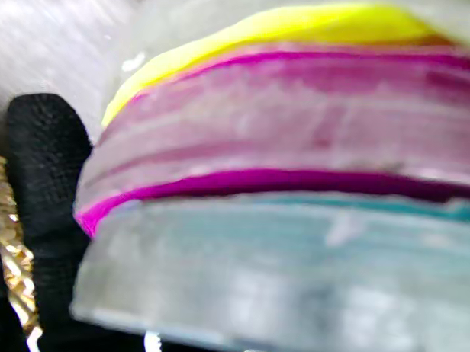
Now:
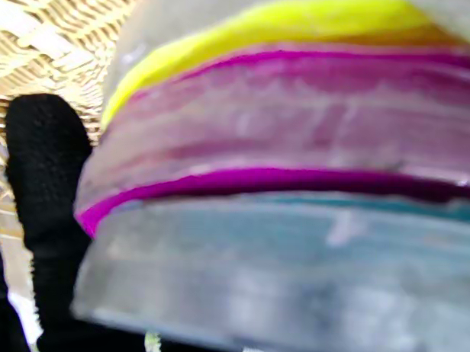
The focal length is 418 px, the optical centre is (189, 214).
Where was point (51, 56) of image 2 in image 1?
out of view
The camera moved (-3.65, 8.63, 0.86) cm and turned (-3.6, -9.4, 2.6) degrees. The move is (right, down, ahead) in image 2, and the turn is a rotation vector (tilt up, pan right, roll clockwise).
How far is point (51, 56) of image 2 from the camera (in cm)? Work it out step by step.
Same point in image 1: out of view, so can't triangulate
Estimated depth ≈ 24.6 cm
